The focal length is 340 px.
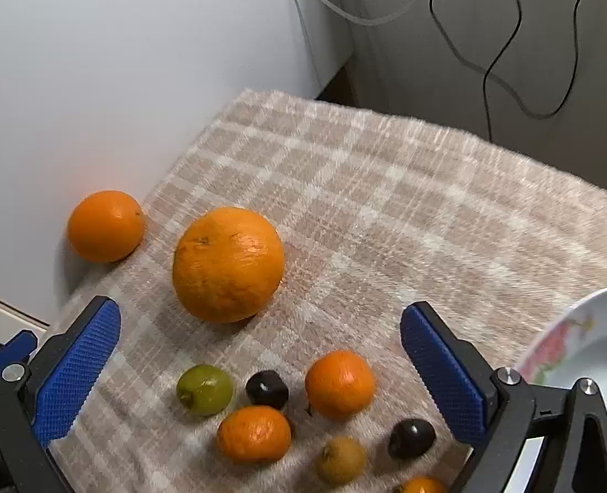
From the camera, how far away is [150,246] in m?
0.28

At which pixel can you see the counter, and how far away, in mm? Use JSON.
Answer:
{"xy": [420, 199], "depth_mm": 223}

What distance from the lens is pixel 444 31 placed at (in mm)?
375

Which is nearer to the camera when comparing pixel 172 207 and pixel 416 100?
pixel 172 207

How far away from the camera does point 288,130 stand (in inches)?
11.52

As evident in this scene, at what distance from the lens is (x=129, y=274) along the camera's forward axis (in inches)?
10.58

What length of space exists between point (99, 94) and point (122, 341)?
21.9 centimetres

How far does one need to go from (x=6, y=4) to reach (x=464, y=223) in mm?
380

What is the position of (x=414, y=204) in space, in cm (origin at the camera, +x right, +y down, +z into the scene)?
(7.6, -2.7, 22.2)

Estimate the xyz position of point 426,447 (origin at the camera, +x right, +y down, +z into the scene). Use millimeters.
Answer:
(65, 102, 142)

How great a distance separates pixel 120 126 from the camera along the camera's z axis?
27.4 centimetres

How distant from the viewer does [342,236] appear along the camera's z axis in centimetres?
22.9

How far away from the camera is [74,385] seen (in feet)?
0.23

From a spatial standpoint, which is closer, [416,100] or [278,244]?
[278,244]

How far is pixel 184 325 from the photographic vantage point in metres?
0.23

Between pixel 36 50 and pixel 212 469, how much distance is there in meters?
0.34

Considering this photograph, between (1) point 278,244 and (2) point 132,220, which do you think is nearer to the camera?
(1) point 278,244

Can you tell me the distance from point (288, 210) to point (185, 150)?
173 millimetres
